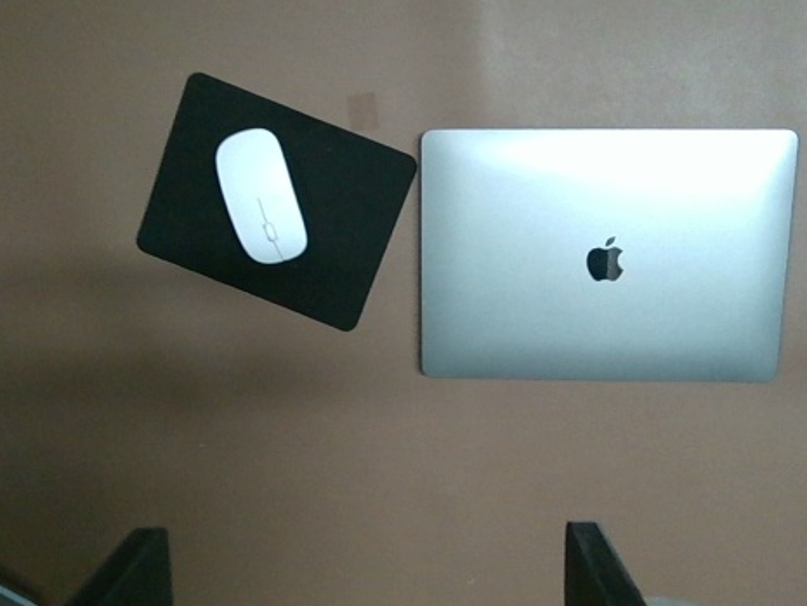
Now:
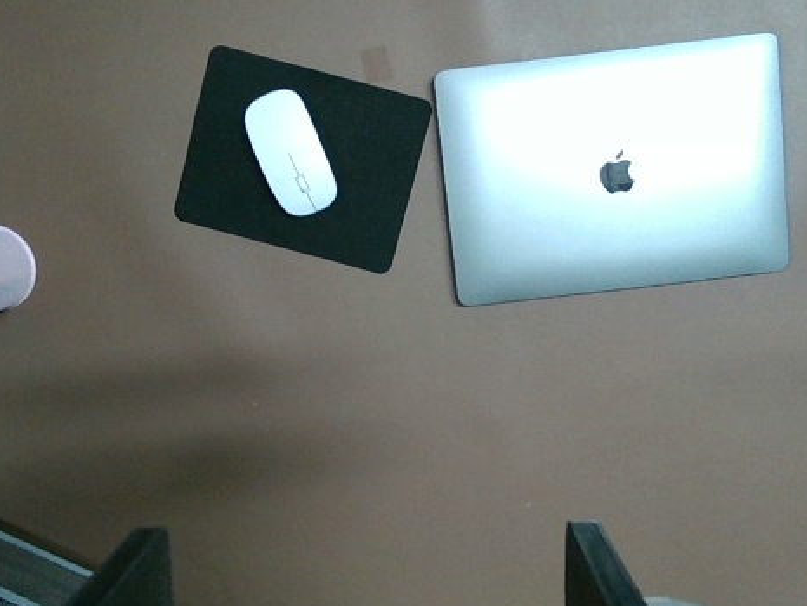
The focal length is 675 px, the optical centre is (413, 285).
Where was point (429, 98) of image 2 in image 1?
[415, 155]
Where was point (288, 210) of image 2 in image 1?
[254, 257]
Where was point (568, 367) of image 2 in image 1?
[528, 451]
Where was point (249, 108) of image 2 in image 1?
[222, 144]
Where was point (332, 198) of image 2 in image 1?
[301, 250]
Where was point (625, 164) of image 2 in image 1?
[615, 251]
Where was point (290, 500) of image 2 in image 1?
[228, 546]
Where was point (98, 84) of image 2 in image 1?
[67, 98]
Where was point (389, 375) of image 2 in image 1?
[342, 436]
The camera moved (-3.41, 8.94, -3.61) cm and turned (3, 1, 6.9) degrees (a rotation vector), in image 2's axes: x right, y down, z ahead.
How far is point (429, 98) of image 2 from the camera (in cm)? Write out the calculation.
Same point in image 1: (415, 155)
Lens distortion: small
Without the rotation = (415, 155) rotated by (-3, -1, -6.9) degrees = (390, 193)
Shift in y = 193 − 98 = 95 px
Pixels from centre = 193 − 285 = -92 px
Depth = (focal length × move down − pixels from centre × move ahead) ÷ shift = (675 × 8.94 − (-92) × (-3.61)) ÷ 95 = (6034.5 − 332.12) ÷ 95 = 5702.38 ÷ 95 = 60.0 cm
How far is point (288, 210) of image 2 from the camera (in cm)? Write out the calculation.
Same point in image 1: (254, 257)
Lens distortion: small
Without the rotation = (254, 257) rotated by (-3, -1, -6.9) degrees = (241, 312)
Shift in y = 312 − 210 = 102 px
Pixels from centre = 312 − 285 = 27 px
Depth = (focal length × move down − pixels from centre × move ahead) ÷ shift = (675 × 8.94 − 27 × (-3.61)) ÷ 102 = (6034.5 − (-97.47)) ÷ 102 = 6131.97 ÷ 102 = 60.1 cm
